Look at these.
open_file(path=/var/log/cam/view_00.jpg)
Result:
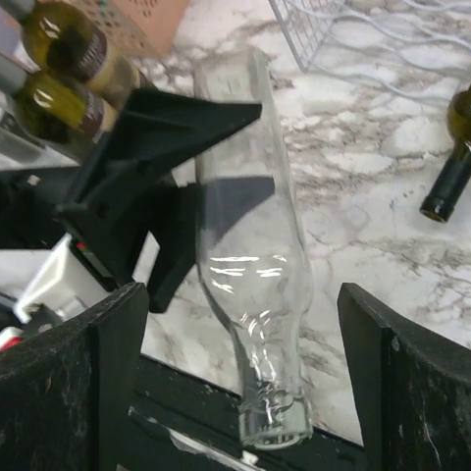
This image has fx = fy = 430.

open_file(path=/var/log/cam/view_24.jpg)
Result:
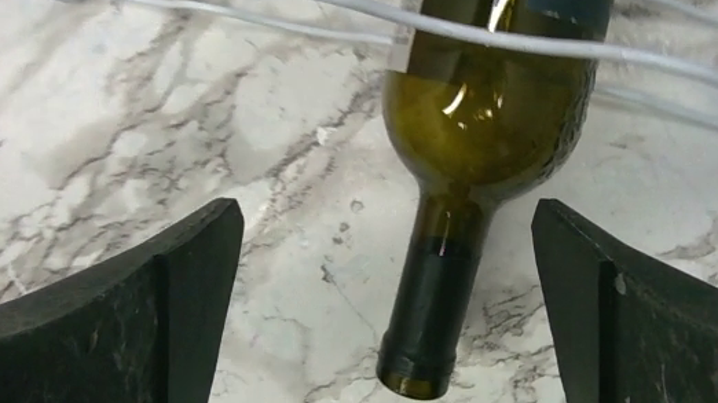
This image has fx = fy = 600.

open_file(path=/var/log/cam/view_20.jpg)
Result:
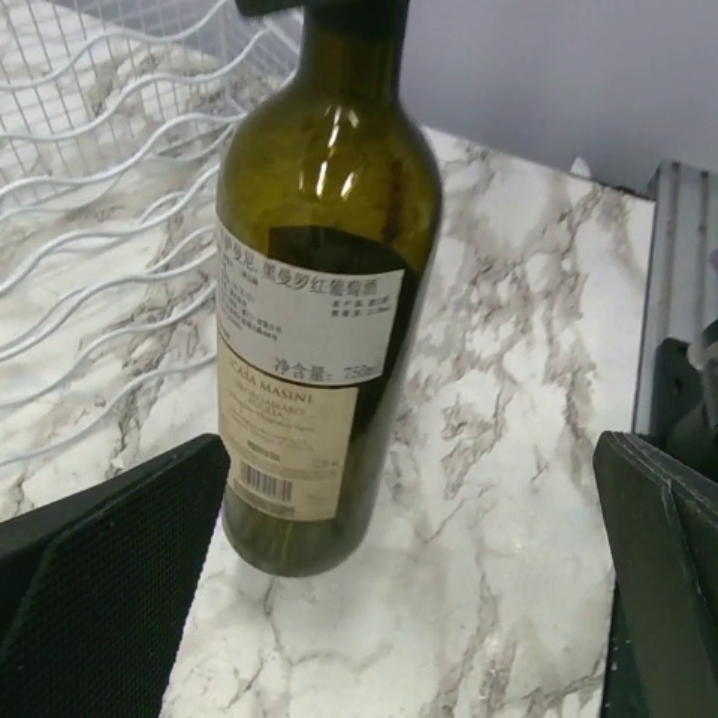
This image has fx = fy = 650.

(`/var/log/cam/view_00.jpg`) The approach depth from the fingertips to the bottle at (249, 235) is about 6.6 centimeters.
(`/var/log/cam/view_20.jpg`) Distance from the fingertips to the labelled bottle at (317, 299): 7.2 centimeters.
